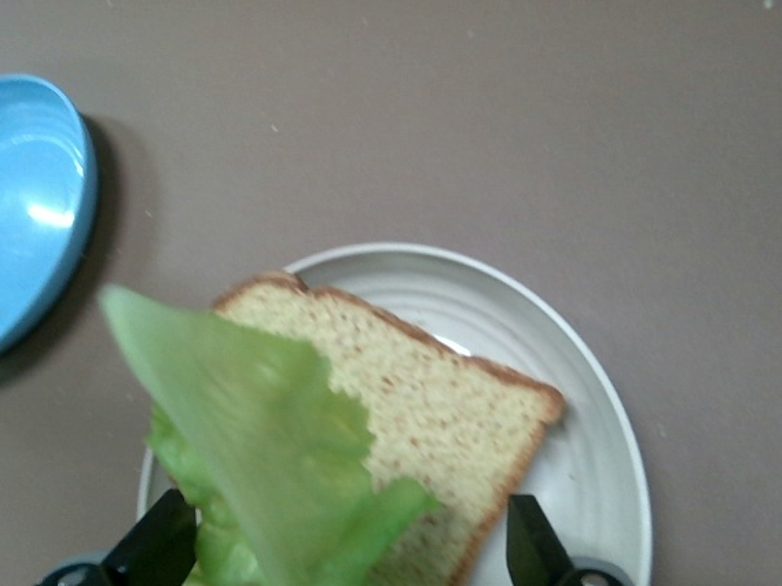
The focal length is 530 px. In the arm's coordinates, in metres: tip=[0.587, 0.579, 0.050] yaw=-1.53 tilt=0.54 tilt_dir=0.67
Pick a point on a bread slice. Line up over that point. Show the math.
Bread slice: pixel (459, 420)
Where the gripper would land: (356, 505)
Error right in the picture ≈ 0.027 m
Error up in the picture ≈ 0.028 m
Picture right, in the arm's axes = (cos(yaw), sin(yaw)) = (cos(-1.53), sin(-1.53)) = (0.041, -0.999)
Picture up, in the arm's axes = (-sin(yaw), cos(yaw)) = (0.999, 0.041)
Move = error right × picture right + error up × picture up = 0.027 × (0.041, -0.999) + 0.028 × (0.999, 0.041) = (0.029, -0.026) m
Target = tip + move = (0.587, 0.579) + (0.029, -0.026) = (0.616, 0.553) m
Distance to move = √(0.029² + (-0.026)²) = 0.039 m
Lined up to begin with (within 0.02 m)? 0.039 ≥ 0.02, so no
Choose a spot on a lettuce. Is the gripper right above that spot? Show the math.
Lettuce: pixel (264, 448)
Where the gripper would land: (356, 505)
Error right in the picture ≈ -0.004 m
Error up in the picture ≈ 0.015 m
Picture right, in the arm's axes = (cos(yaw), sin(yaw)) = (cos(-1.53), sin(-1.53)) = (0.041, -0.999)
Picture up, in the arm's axes = (-sin(yaw), cos(yaw)) = (0.999, 0.041)
Move = error right × picture right + error up × picture up = -0.004 × (0.041, -0.999) + 0.015 × (0.999, 0.041) = (0.015, 0.005) m
Target = tip + move = (0.587, 0.579) + (0.015, 0.005) = (0.602, 0.584) m
Distance to move = √(0.015² + 0.005²) = 0.016 m
Lined up (within 0.02 m)? 0.016 < 0.02, so yes
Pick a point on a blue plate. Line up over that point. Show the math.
Blue plate: pixel (22, 169)
Where the gripper would land: (356, 505)
Error right in the picture ≈ -0.257 m
Error up in the picture ≈ 0.207 m
Picture right, in the arm's axes = (cos(yaw), sin(yaw)) = (cos(-1.53), sin(-1.53)) = (0.041, -0.999)
Picture up, in the arm's axes = (-sin(yaw), cos(yaw)) = (0.999, 0.041)
Move = error right × picture right + error up × picture up = -0.257 × (0.041, -0.999) + 0.207 × (0.999, 0.041) = (0.196, 0.265) m
Target = tip + move = (0.587, 0.579) + (0.196, 0.265) = (0.783, 0.844) m
Distance to move = √(0.196² + 0.265²) = 0.330 m
Lined up to begin with (within 0.02 m)? 0.330 ≥ 0.02, so no
